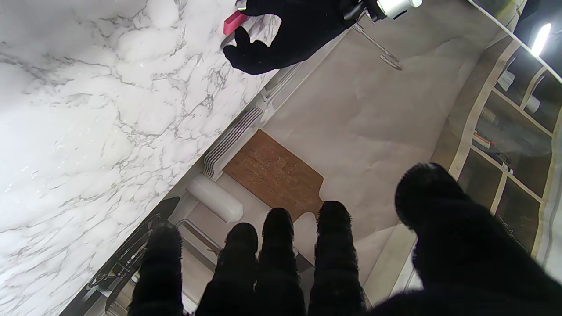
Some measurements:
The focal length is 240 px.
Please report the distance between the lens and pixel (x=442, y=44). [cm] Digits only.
87.8
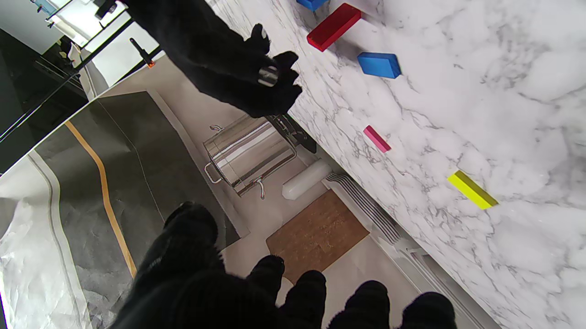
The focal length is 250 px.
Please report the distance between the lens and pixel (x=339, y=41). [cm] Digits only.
25.7
